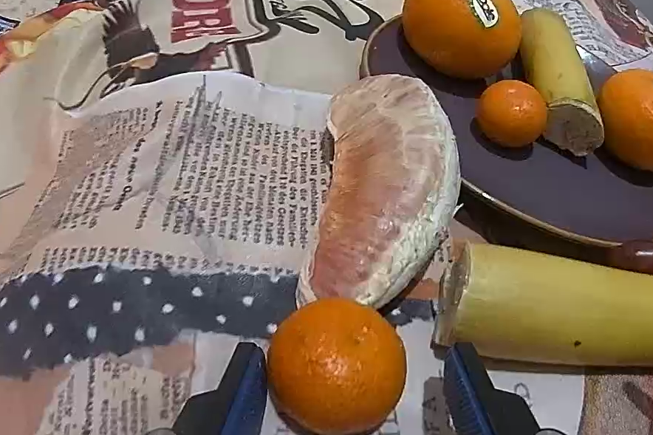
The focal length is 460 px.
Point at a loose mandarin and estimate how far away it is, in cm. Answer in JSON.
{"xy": [336, 368], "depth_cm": 10.4}
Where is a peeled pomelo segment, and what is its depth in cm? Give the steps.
Location: (386, 199)
Edges: (330, 185), (457, 205)
Size in the image = √((457 − 330)² + (205 − 185)²) = 129 px
Real size ≈ 4.3 cm
Distance from the camera = focal length × real size / size in the image = 460 × 4.3 / 129 = 15.3 cm
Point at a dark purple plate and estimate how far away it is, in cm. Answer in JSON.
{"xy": [563, 199], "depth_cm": 19.2}
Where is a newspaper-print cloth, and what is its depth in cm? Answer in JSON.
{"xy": [120, 176], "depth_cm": 15.3}
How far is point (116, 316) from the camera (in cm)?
12.2
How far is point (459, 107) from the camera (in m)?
0.22
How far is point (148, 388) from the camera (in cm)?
11.4
